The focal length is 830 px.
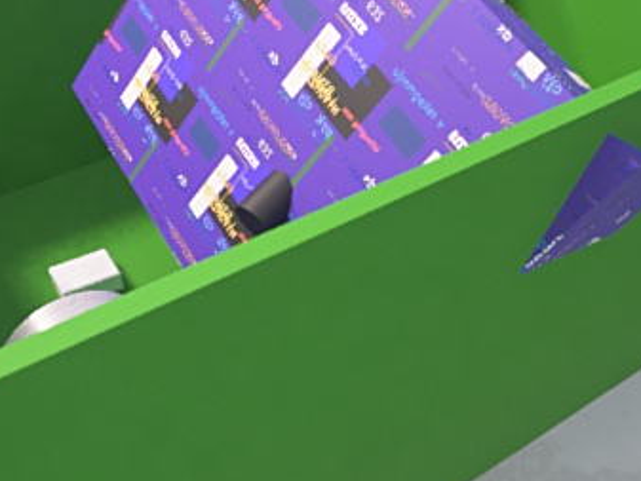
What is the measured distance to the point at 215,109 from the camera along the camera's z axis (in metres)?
0.447

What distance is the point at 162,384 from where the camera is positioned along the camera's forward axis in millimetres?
245

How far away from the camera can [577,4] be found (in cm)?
71.0

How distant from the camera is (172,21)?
1.539 ft

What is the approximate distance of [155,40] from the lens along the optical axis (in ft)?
1.566

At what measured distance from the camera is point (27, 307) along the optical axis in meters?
0.532

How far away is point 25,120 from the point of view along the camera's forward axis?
1.981 feet

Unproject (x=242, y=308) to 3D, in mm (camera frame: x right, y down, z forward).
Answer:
(-24, 21, 248)

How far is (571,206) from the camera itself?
0.331 meters

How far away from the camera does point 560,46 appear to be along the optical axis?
0.741 m
